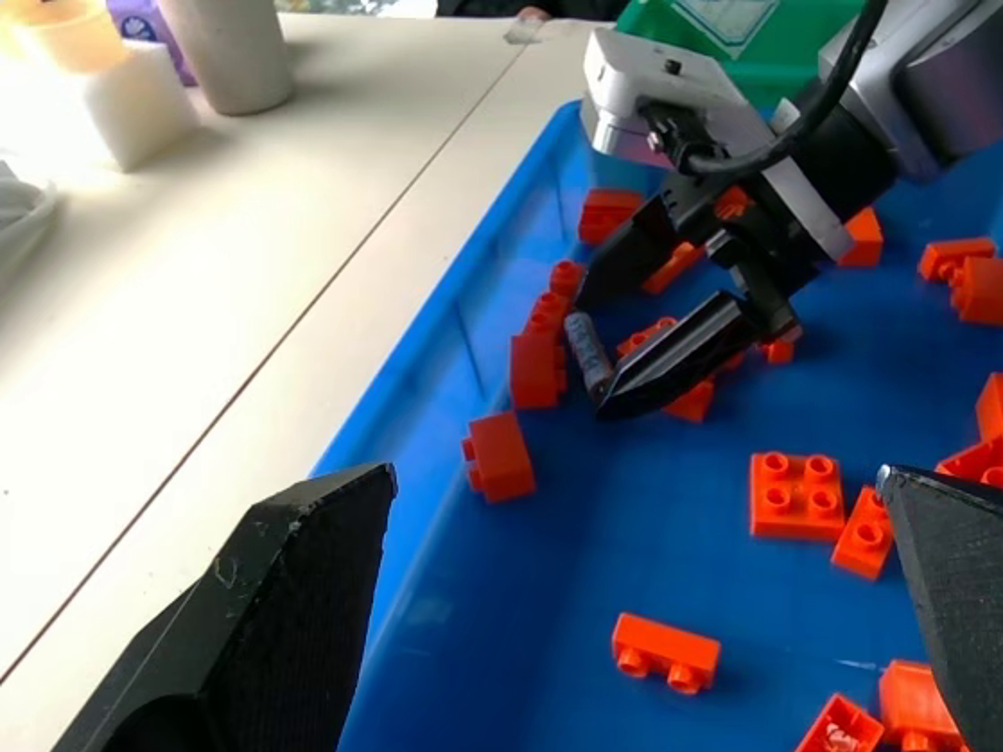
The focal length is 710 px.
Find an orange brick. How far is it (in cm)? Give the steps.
Pixel: (795, 492)
Endpoints: (750, 497), (842, 497)
Size in pixels = 842 - 750 = 92 px
True size ~ 2.9 cm
Distance = focal length * true size / size in pixels = 710 * 2.9 / 92 = 22.4 cm
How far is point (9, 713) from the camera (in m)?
0.21
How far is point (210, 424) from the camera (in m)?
0.29
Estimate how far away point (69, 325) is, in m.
0.35
